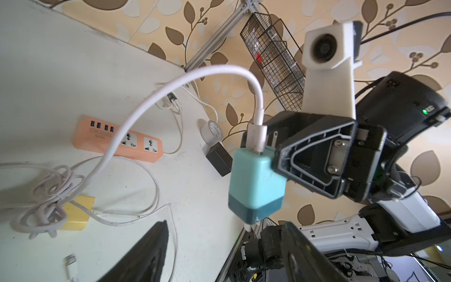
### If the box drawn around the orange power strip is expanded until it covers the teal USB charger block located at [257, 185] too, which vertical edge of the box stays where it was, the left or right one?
left

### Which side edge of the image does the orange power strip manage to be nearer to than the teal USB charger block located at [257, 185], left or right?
left

